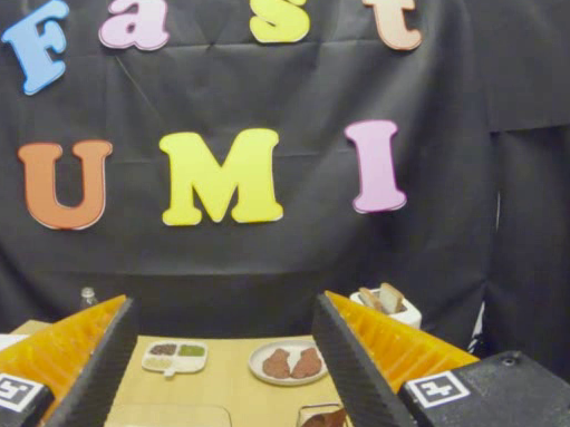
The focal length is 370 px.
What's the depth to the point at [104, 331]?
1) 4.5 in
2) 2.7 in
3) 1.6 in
1
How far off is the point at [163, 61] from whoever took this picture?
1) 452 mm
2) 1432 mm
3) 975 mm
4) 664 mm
3
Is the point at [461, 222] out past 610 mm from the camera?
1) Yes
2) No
1
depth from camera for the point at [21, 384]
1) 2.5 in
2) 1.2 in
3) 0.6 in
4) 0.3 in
1
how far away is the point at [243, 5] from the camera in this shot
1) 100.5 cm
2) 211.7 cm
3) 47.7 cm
1
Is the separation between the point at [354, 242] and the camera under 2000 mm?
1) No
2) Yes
2
